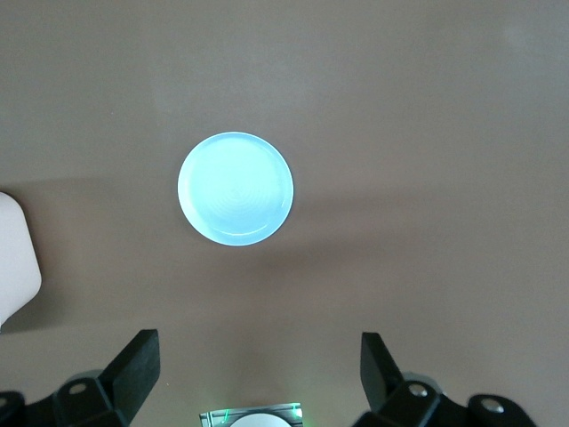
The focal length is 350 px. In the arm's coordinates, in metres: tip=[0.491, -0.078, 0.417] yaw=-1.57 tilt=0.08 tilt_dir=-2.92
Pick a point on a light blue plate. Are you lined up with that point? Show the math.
Light blue plate: pixel (236, 178)
Spot straight below the gripper: (272, 201)
Offset right in the picture ≈ -0.059 m
Offset up in the picture ≈ 0.039 m
Picture right, in the arm's axes = (cos(yaw), sin(yaw)) = (cos(-1.57), sin(-1.57)) = (0.001, -1.000)
Picture up, in the arm's axes = (-sin(yaw), cos(yaw)) = (1.000, 0.001)
Move = offset right × picture right + offset up × picture up = -0.059 × (0.001, -1.000) + 0.039 × (1.000, 0.001) = (0.039, 0.059) m
New position = tip + move = (0.491, -0.078) + (0.039, 0.059) = (0.530, -0.019) m
Distance to move = √(0.039² + 0.059²) = 0.071 m
Lined up (within 0.02 m)? 0.071 ≥ 0.02, so no
